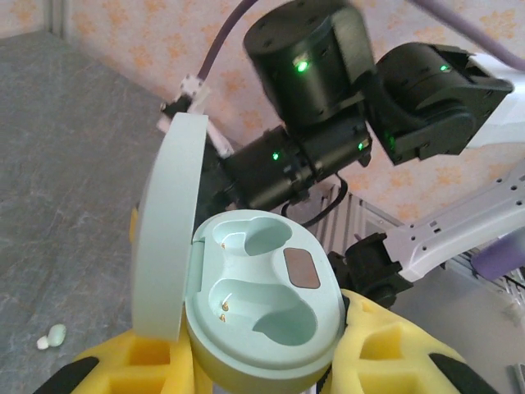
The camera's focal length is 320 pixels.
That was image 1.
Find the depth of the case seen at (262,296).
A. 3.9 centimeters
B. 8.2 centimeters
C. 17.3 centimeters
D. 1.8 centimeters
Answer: B
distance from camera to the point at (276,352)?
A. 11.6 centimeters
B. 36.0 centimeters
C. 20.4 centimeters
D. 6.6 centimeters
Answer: D
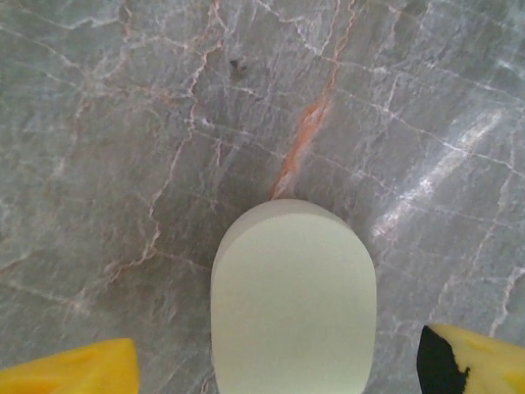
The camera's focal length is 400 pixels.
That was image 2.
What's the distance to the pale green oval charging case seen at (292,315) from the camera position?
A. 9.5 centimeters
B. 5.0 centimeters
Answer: A
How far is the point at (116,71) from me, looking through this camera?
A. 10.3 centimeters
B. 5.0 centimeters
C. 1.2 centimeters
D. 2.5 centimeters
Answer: A
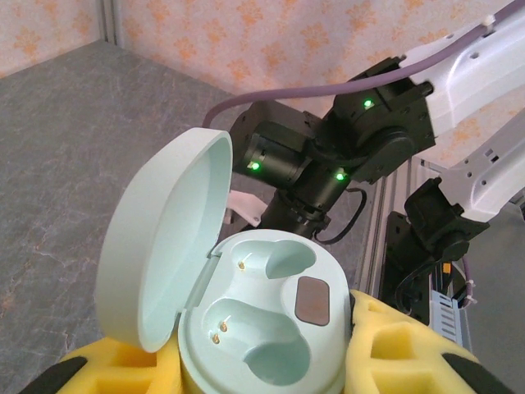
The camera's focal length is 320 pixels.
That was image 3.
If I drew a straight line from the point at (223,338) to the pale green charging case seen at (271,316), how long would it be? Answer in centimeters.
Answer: 1.2 centimeters
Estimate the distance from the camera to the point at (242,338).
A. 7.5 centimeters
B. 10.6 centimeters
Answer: A
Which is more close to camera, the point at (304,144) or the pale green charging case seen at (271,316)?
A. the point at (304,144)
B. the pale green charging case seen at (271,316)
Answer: B
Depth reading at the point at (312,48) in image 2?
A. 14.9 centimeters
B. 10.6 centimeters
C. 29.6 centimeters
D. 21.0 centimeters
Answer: B
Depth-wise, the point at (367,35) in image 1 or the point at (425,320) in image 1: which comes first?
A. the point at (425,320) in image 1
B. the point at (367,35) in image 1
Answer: B
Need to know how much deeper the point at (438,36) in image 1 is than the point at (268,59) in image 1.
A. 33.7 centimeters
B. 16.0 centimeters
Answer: A
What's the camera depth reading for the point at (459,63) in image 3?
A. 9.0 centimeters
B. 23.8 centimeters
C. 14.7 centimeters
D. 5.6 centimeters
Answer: B
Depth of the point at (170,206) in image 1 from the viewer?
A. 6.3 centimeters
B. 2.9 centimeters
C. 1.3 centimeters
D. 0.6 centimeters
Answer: A
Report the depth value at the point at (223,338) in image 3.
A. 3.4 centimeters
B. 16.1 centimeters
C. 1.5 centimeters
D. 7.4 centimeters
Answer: D
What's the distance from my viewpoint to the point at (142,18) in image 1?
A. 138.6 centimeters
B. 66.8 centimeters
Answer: B
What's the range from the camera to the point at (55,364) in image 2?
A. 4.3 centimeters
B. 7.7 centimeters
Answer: B
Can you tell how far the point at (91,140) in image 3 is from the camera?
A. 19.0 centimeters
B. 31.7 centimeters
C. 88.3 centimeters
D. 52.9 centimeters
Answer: D
